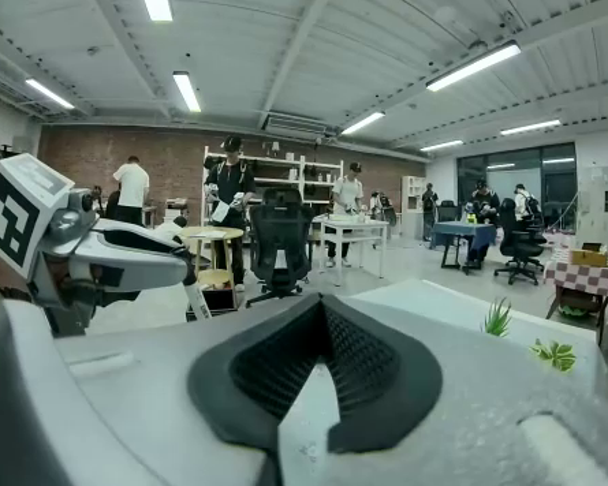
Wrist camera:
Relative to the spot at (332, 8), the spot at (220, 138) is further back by 269 cm.
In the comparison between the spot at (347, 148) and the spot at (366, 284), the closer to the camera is the spot at (366, 284).
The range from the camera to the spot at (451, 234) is 264 cm.
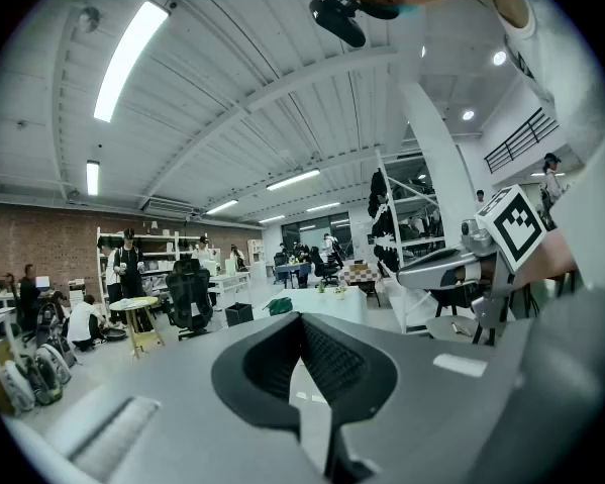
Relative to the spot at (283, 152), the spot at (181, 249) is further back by 137 cm.
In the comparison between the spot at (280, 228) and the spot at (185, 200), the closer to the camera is the spot at (185, 200).
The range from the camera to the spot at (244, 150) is 220 cm.
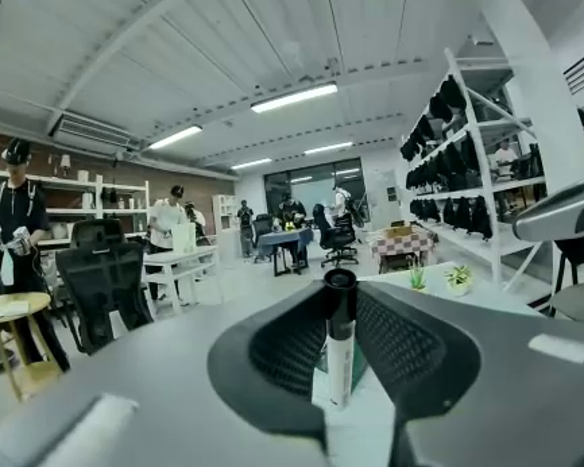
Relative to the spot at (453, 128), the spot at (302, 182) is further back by 317 cm.
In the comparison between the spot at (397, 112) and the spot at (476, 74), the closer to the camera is the spot at (476, 74).
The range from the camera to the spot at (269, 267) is 420 cm.
